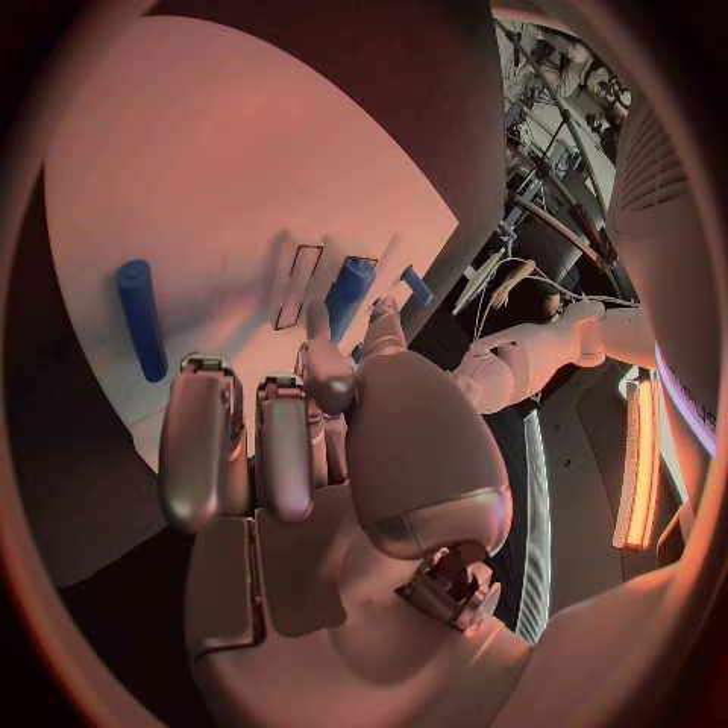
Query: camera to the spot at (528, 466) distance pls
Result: Roughly 1.777 metres
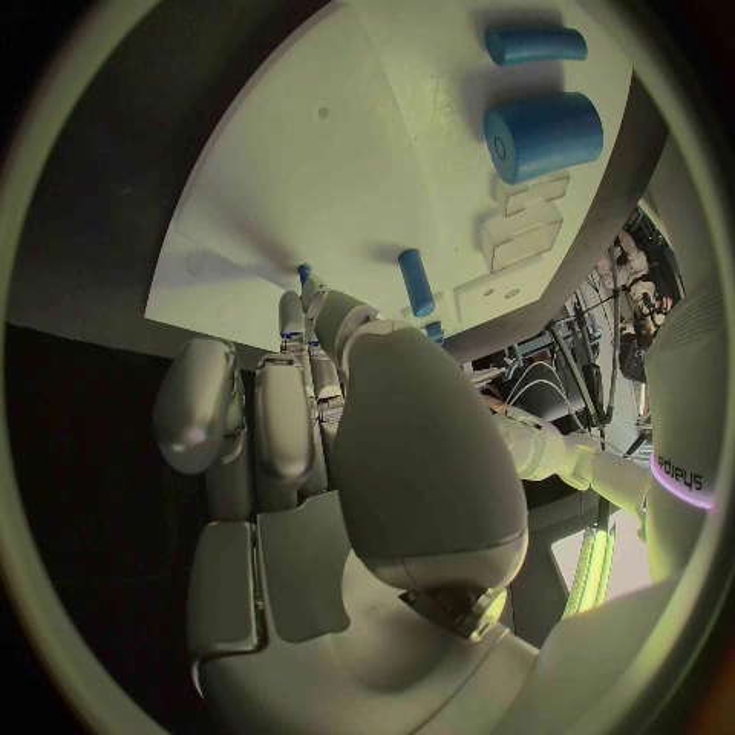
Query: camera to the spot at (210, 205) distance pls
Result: Roughly 0.075 metres
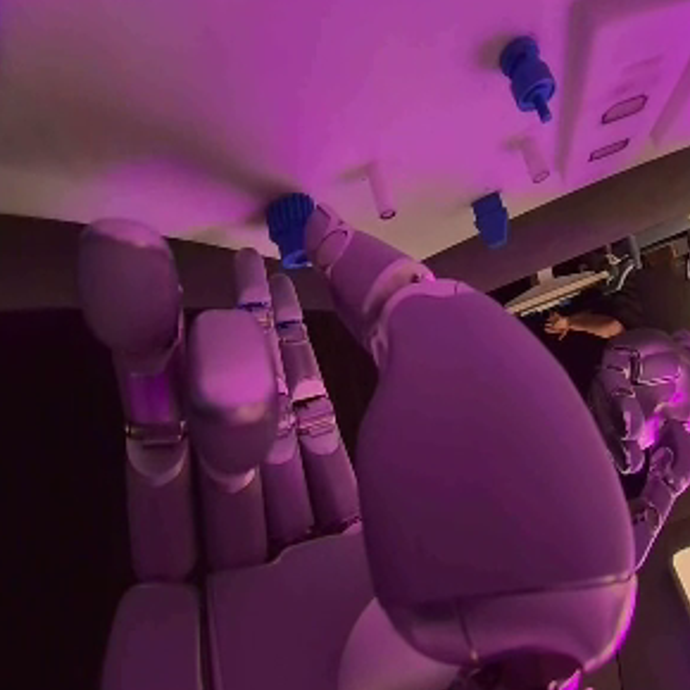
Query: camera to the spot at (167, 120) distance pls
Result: Roughly 0.069 metres
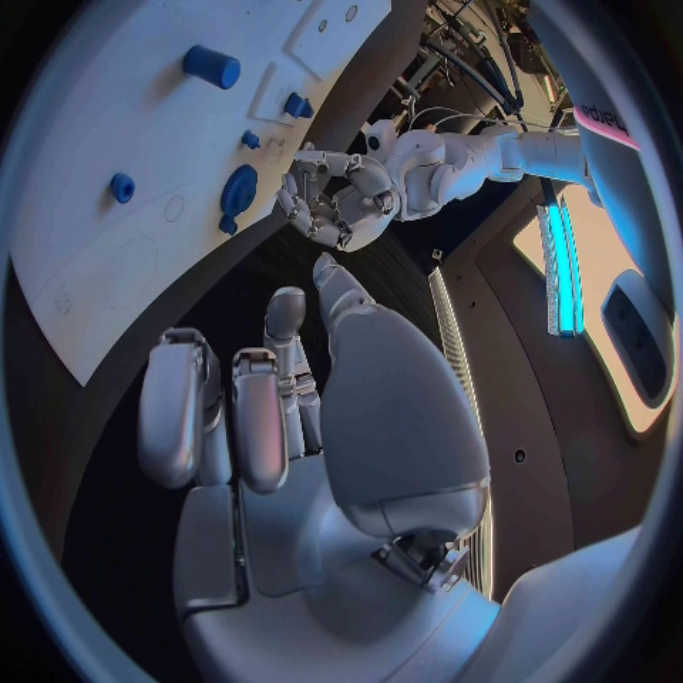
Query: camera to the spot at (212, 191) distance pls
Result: Roughly 0.164 metres
